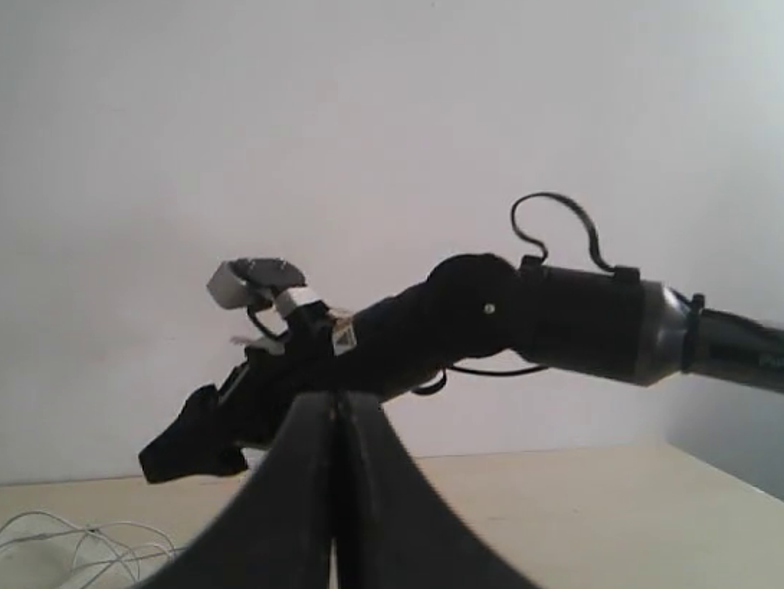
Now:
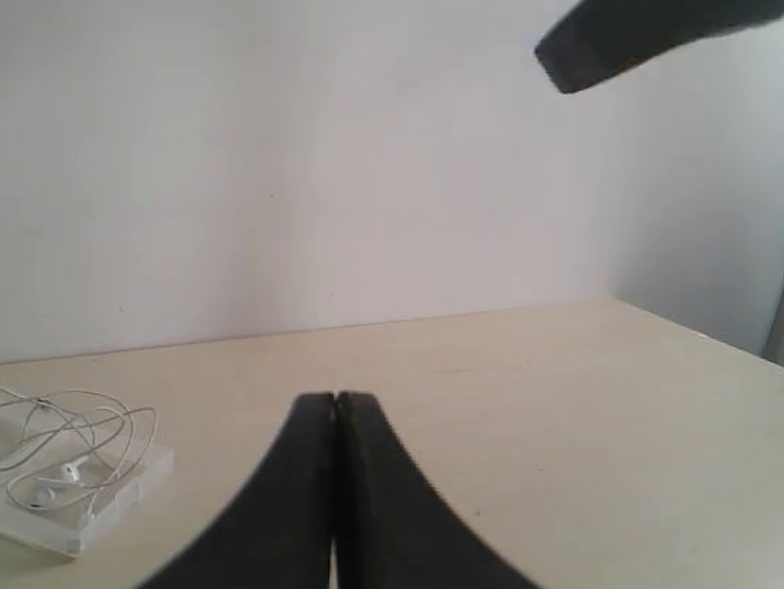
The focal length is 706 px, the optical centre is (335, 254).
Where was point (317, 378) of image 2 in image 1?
hidden
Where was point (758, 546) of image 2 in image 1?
out of view
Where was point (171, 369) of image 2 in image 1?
[217, 500]
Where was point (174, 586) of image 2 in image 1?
on the gripper
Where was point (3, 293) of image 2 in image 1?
[66, 415]
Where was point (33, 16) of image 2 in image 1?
[122, 166]
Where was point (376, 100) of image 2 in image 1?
[428, 242]
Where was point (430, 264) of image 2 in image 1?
[477, 401]
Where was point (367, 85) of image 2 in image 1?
[420, 229]
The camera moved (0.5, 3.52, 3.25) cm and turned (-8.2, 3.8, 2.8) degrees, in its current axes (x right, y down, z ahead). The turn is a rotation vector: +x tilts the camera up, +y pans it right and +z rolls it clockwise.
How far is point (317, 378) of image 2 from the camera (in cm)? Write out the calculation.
Same point in image 1: hidden, so can't triangulate
Depth ≈ 71.9 cm
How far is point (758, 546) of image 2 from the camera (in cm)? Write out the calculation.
Same point in image 1: out of view, so can't triangulate
Depth ≈ 53.0 cm
